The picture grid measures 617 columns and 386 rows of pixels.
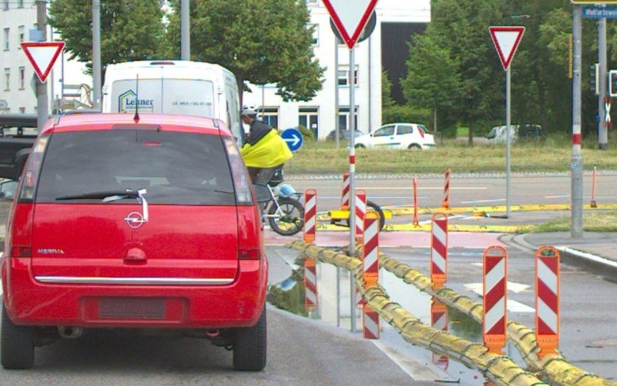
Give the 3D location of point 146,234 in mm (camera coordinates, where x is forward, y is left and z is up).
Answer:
(14838, 984, -251)

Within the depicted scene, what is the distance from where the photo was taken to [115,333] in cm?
1528

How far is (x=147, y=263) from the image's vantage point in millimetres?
14875

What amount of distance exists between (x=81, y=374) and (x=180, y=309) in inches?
28.8

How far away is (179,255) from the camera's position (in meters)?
14.9

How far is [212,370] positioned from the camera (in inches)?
602

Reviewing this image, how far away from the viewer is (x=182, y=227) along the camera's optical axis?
48.8 ft

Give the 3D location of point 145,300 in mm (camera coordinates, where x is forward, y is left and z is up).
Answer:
(14712, 977, -642)

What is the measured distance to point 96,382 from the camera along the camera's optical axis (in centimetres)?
1454

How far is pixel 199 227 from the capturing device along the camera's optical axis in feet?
48.8

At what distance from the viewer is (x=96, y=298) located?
14830mm

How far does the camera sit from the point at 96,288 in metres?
14.8

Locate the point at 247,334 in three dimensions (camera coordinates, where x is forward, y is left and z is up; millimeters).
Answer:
(15358, 382, -880)
